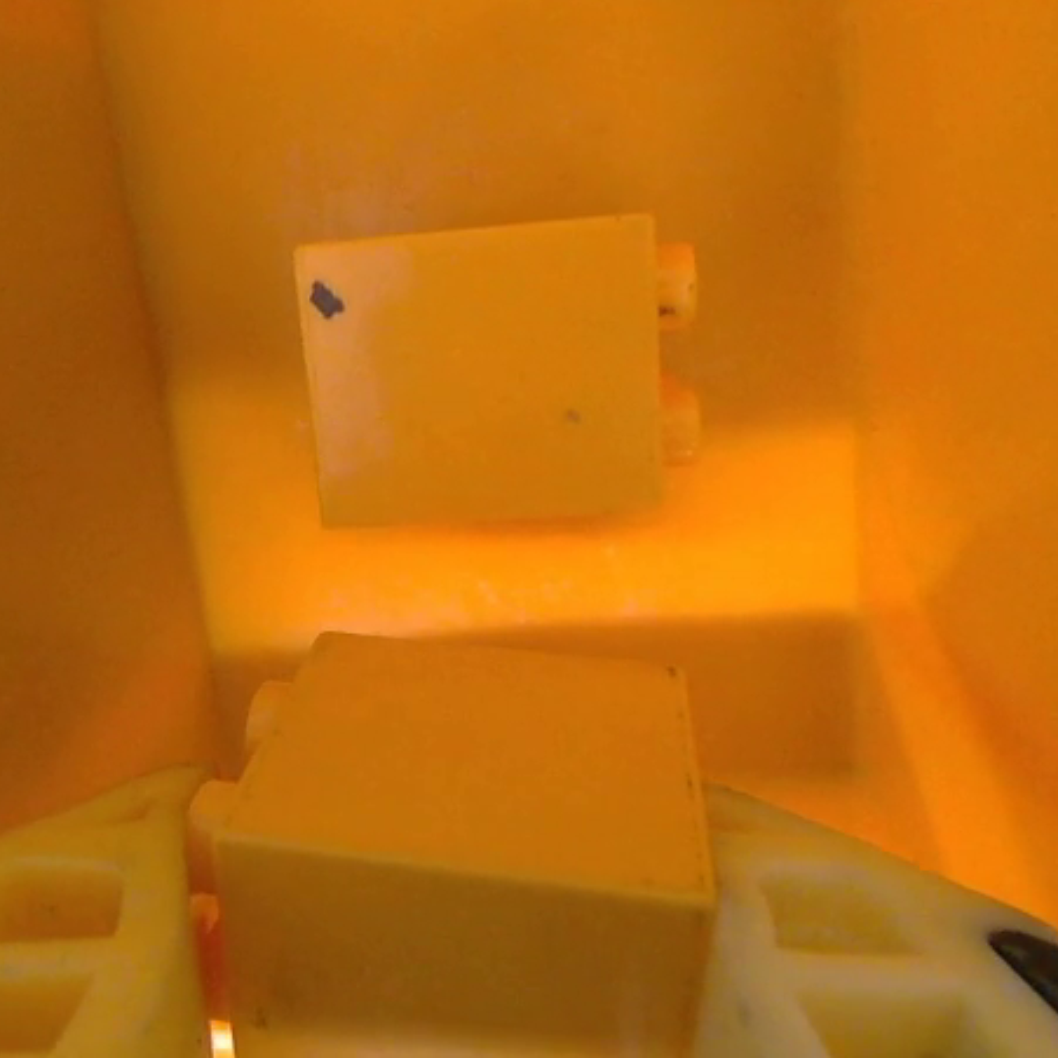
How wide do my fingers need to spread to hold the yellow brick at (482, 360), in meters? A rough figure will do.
0.04 m.

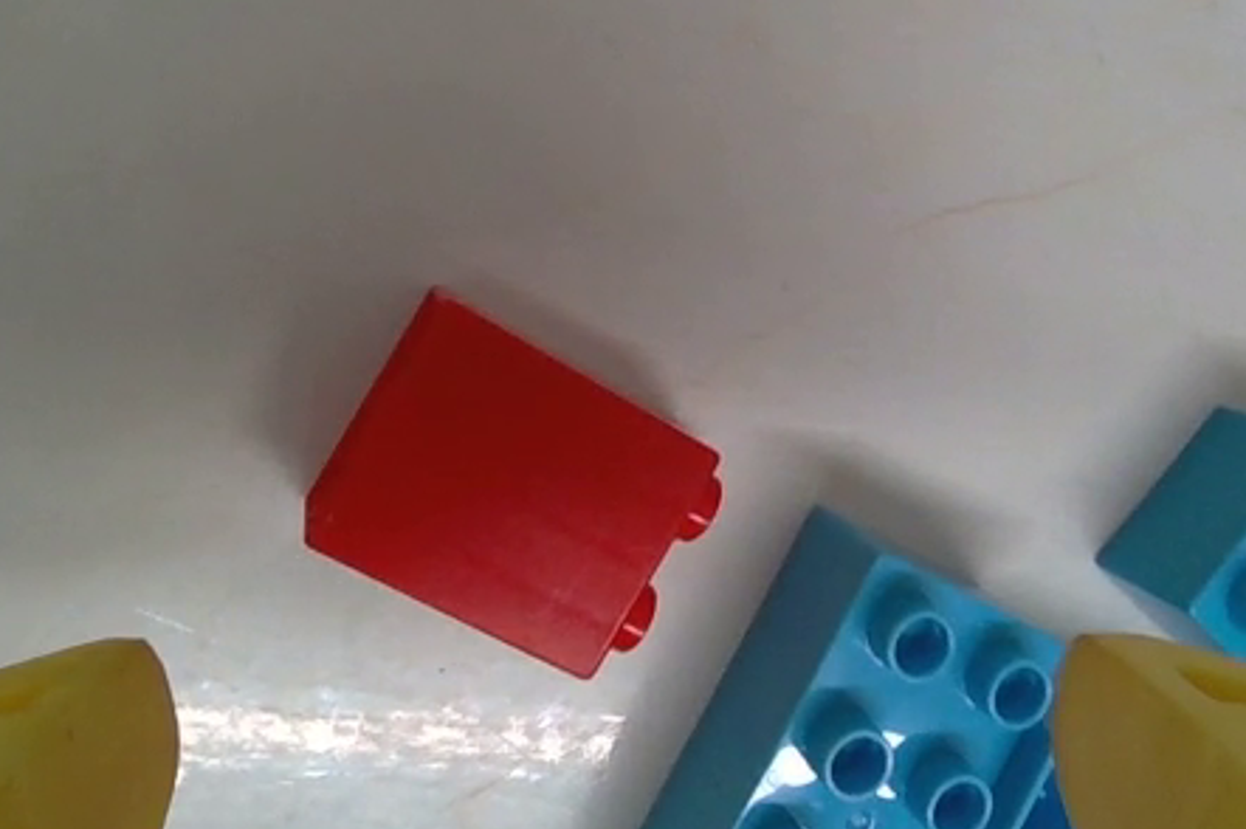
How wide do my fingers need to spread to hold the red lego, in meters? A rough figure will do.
0.04 m.

